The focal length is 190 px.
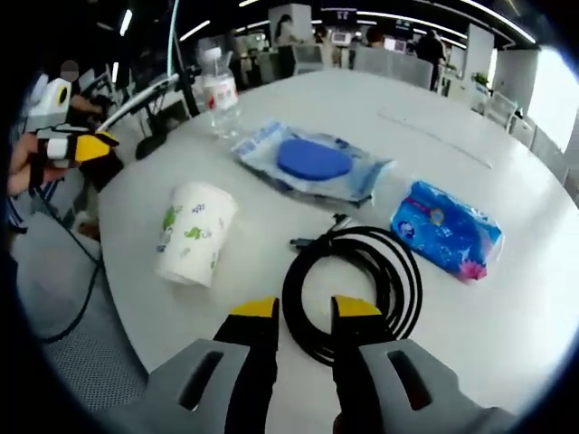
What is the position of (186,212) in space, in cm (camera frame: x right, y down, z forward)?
(-9.1, 0.1, 13.7)

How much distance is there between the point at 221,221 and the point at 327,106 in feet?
1.253

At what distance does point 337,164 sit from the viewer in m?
0.237

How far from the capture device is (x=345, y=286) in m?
0.149

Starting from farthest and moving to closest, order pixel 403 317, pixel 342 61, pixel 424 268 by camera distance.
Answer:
pixel 342 61 > pixel 424 268 > pixel 403 317

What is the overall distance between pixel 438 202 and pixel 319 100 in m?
0.395

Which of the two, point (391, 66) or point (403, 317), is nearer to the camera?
point (403, 317)

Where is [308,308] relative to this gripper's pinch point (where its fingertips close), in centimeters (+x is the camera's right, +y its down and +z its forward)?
(-0.4, 2.2, 1.1)

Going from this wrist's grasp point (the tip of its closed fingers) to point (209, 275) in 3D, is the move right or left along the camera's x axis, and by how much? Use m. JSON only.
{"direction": "left", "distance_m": 0.084}

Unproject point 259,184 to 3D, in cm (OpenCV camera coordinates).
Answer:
(-4.9, -3.3, 23.5)

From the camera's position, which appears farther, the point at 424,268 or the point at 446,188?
the point at 446,188

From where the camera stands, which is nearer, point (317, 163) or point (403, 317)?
point (403, 317)

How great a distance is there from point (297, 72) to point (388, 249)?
8.952 feet

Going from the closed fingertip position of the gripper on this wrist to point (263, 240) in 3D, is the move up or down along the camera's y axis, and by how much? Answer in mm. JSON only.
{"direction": "up", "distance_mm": 28}

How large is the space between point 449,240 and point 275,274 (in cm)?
18.1

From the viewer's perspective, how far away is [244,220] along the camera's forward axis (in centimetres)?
20.1

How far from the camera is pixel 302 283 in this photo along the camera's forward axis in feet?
0.465

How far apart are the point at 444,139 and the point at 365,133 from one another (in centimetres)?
19.2

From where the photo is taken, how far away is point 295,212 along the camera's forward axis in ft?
0.665

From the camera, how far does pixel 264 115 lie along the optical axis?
387 mm

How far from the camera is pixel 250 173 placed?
252mm

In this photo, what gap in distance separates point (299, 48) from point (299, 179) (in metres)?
2.629

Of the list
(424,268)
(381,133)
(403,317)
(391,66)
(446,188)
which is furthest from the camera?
(391,66)

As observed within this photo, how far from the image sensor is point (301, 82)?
0.594 meters

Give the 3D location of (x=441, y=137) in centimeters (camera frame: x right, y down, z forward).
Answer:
(30.4, -15.8, 30.5)

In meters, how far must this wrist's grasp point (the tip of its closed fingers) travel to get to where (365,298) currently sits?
0.048

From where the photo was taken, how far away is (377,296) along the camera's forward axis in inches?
5.43
